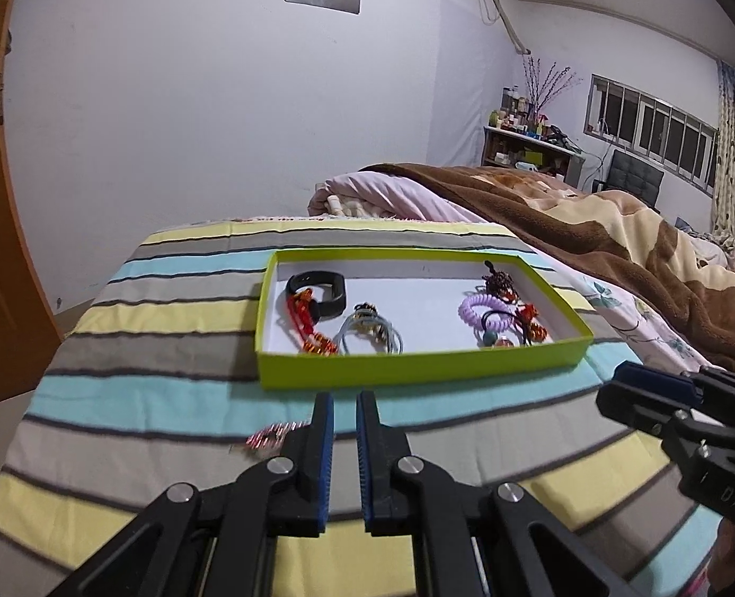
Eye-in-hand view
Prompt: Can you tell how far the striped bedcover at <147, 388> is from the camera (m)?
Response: 0.185 metres

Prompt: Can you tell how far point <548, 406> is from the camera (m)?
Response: 0.213 metres

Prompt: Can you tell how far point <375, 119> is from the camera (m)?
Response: 1.483 metres

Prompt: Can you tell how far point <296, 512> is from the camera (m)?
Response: 0.062 metres

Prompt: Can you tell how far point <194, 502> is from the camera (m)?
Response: 0.055 metres

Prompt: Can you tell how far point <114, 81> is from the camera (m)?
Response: 0.654 metres

